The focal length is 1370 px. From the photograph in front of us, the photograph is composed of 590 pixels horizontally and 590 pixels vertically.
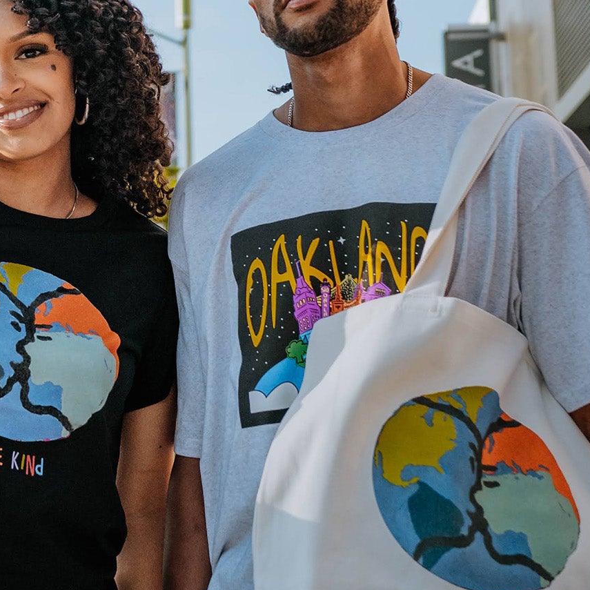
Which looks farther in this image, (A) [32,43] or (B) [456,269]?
(A) [32,43]

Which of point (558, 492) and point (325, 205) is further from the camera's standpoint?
point (325, 205)

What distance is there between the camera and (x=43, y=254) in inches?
93.1

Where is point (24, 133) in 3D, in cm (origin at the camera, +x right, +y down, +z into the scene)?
(-48, -29, 240)

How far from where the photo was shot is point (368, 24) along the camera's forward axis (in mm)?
2251

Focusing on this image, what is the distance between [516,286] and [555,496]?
358 millimetres

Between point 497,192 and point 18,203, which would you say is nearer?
point 497,192

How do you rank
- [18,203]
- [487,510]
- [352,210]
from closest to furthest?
[487,510] < [352,210] < [18,203]

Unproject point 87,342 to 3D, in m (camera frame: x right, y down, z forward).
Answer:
(-0.35, 0.08, 2.31)

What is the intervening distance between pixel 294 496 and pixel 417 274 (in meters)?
0.35

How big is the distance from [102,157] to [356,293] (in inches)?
31.6

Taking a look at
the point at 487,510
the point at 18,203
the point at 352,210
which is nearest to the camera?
the point at 487,510

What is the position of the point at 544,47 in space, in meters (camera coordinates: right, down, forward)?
(2.65, -2.66, 15.03)

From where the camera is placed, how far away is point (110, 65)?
267 cm

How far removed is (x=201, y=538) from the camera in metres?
2.21

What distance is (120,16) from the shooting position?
2.70 m

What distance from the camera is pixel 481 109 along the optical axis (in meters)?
2.13

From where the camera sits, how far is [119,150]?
2.65m

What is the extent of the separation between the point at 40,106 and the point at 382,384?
0.97 metres

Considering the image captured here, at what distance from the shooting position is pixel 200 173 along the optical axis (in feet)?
7.65

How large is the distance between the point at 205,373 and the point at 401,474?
534 mm

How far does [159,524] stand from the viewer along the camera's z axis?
2521 mm

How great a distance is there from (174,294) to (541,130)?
0.77 meters
